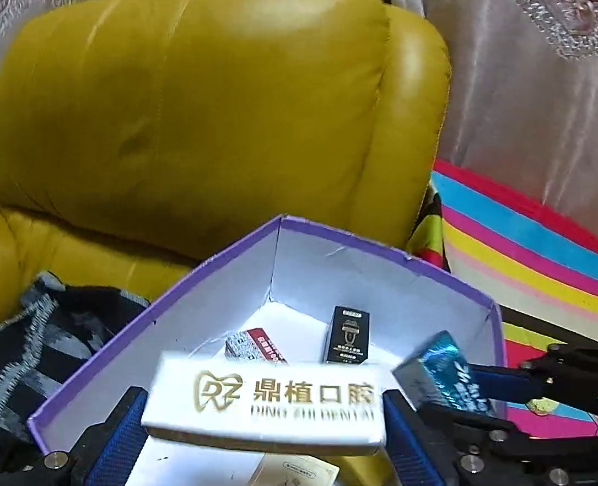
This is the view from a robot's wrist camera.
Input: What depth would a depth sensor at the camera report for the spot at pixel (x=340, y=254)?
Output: 342 mm
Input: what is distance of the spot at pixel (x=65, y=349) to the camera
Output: 311 mm
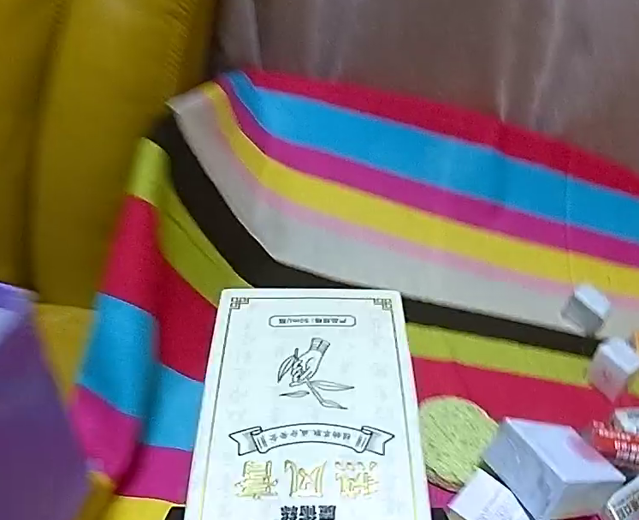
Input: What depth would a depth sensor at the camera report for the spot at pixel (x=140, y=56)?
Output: 362 mm
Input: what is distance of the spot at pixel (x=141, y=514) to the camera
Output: 273 mm
